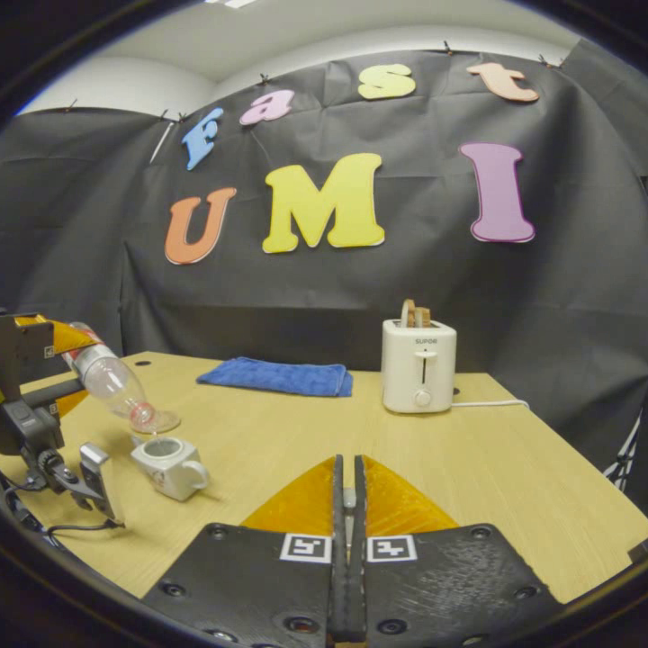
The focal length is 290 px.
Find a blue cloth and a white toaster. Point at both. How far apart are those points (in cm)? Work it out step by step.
Blue cloth: pixel (292, 379), depth ≈ 63.2 cm
White toaster: pixel (417, 367), depth ≈ 46.3 cm
Difference across the image ≈ 25.1 cm
Depth difference = 63.2 − 46.3 = 16.9 cm
Straight-line distance = √(difference across the image² + depth difference²) = √(25.1² + 16.9²) = 30.3 cm
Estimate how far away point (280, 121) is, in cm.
71.7
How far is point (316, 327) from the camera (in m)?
0.745
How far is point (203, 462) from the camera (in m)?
0.294
